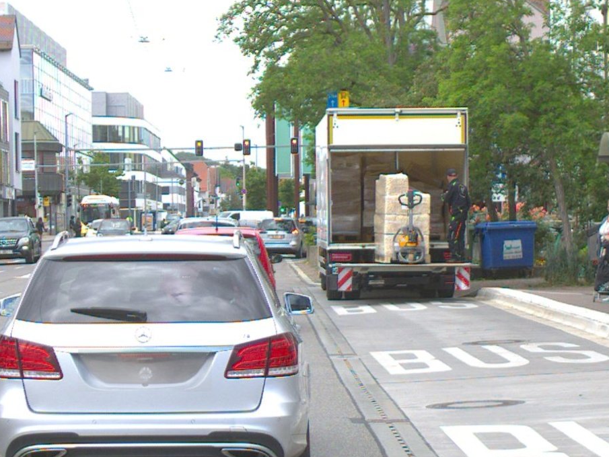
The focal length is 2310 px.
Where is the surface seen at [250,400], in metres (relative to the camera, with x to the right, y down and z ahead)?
(-0.28, 0.88, 11.92)

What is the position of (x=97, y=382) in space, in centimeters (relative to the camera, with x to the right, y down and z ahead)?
(-107, 79, 1188)

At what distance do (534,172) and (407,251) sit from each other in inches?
584

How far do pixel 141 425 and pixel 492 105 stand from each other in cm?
3648

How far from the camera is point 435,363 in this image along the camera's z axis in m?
24.2

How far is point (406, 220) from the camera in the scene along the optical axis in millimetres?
40324

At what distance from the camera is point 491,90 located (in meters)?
47.5

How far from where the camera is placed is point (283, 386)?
1199 cm

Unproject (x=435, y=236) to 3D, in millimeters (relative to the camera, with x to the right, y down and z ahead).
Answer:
(2273, 136, 40128)

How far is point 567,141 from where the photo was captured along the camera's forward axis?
154ft

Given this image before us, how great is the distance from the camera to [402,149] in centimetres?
4782

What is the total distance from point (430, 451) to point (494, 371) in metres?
7.32

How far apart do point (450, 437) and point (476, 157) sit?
108ft

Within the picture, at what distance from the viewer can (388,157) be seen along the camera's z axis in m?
47.8

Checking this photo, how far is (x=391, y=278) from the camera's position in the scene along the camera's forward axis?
41.7 m

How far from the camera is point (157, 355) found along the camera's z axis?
1188 centimetres
